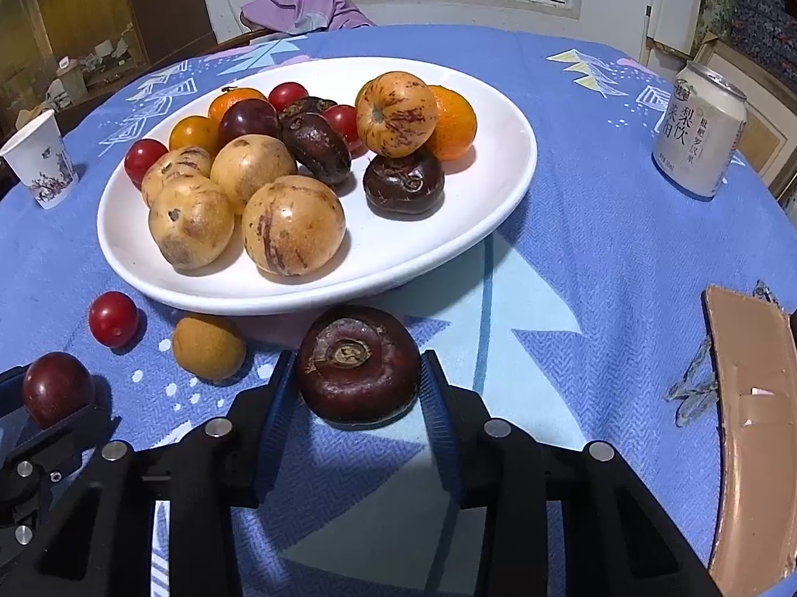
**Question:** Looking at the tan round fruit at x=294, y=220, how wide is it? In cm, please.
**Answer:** Somewhere near 4.1 centimetres.

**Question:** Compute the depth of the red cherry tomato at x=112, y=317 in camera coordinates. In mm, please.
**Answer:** It's about 136 millimetres away.

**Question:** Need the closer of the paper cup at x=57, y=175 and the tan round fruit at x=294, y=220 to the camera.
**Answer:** I'd say the tan round fruit.

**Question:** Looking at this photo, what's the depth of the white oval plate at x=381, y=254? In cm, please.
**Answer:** Estimated at 15.9 centimetres.

